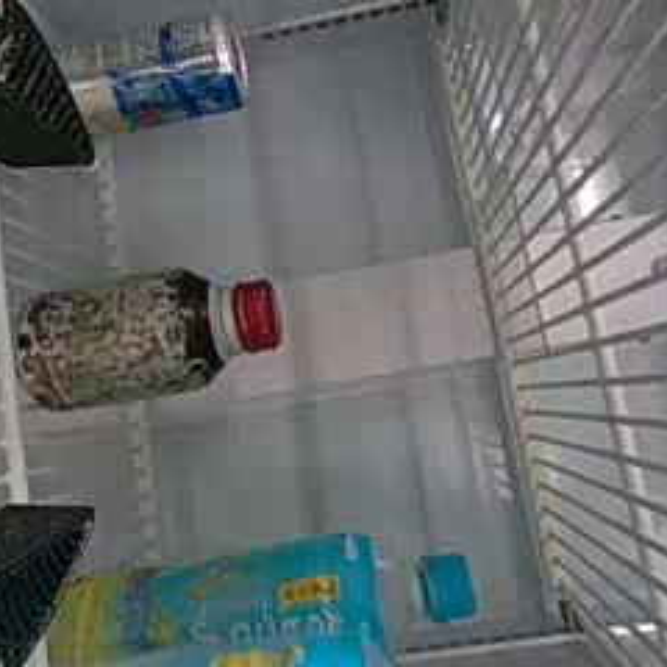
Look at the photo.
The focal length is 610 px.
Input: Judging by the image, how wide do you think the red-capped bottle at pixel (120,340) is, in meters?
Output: approximately 0.062 meters
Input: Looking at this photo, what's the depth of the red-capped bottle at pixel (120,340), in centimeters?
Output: approximately 29.1 centimeters
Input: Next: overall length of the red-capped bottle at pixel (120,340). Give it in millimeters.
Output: approximately 129 millimeters
